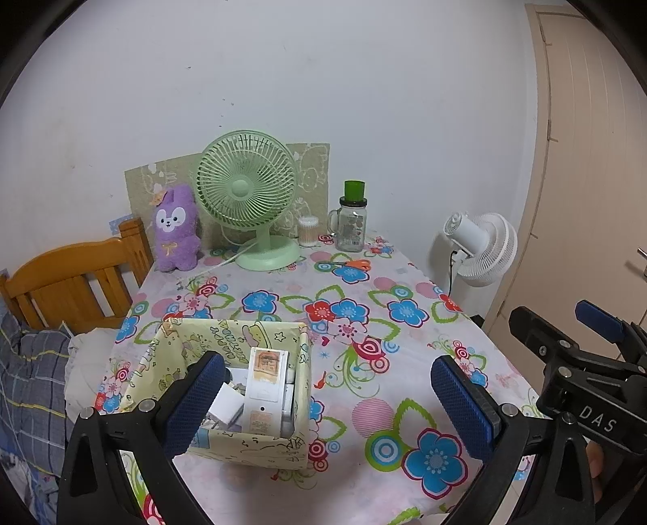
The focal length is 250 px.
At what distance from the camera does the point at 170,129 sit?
18.22 inches

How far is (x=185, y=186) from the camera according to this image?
547mm

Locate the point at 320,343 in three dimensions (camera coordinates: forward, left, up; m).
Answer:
(0.391, 0.008, -0.099)

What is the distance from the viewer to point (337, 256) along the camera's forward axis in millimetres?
641

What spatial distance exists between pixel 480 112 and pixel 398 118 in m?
0.392

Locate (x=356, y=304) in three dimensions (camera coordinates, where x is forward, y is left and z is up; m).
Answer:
(0.476, -0.060, -0.043)

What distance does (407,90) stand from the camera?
56.5 centimetres

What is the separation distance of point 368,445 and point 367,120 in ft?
2.482

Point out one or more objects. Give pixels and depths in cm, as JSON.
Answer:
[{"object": "table", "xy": [364, 388], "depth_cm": 32.2}, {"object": "purple plush toy", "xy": [176, 230], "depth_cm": 52.8}, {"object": "white rectangular carton", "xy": [265, 384], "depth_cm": 25.0}, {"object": "green desk fan", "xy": [247, 194], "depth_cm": 43.5}, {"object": "green lid", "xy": [354, 191], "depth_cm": 58.3}, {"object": "yellow fabric storage box", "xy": [243, 444], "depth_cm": 16.6}]

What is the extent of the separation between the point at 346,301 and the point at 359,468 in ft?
1.031

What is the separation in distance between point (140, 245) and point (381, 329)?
2.164 ft

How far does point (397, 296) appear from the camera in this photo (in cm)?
50.1

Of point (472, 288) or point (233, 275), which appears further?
point (472, 288)

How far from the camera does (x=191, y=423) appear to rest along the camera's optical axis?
0.073m

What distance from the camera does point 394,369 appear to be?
1.138ft

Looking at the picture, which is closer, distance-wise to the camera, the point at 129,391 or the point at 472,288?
the point at 129,391

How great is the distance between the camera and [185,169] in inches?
21.11

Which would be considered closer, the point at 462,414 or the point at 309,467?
the point at 462,414
